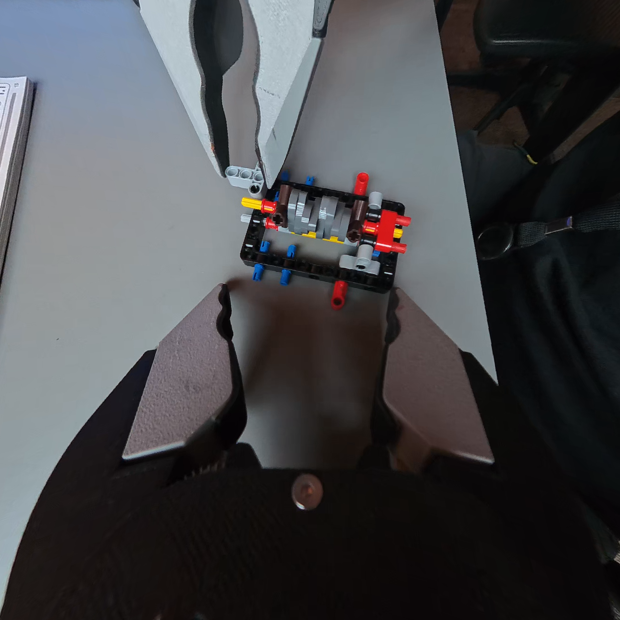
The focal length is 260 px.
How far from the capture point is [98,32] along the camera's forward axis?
18.8 centimetres

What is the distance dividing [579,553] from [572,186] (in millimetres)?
247

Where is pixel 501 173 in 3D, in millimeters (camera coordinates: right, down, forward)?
(217, -155, 296)

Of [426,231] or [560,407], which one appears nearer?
[426,231]

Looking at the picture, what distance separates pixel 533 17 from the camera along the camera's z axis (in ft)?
0.771

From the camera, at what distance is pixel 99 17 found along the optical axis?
0.191 metres

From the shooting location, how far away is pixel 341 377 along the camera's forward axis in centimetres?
14.3

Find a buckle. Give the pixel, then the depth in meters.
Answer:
(496, 234), 0.204 meters

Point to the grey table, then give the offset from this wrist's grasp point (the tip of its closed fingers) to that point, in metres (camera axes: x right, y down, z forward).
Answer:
(117, 268), offset (-0.111, -0.009, -0.001)

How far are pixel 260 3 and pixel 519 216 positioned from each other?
0.749ft

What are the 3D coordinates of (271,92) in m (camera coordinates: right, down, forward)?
(-0.016, -0.089, 0.106)

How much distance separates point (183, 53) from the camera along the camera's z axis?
0.105 metres

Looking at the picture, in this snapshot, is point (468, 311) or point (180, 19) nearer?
point (180, 19)

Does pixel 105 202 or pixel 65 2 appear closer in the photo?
pixel 105 202

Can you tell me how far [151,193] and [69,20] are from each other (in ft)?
0.525

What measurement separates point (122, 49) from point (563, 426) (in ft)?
1.376

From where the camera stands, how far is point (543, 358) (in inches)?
7.34

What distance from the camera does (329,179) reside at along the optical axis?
17.1 cm

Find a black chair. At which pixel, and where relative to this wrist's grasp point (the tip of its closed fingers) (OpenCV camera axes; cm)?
(536, 50), offset (20.8, -22.3, 8.6)

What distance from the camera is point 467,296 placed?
0.157 m

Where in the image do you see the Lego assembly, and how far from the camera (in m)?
[322,234], 0.144 m
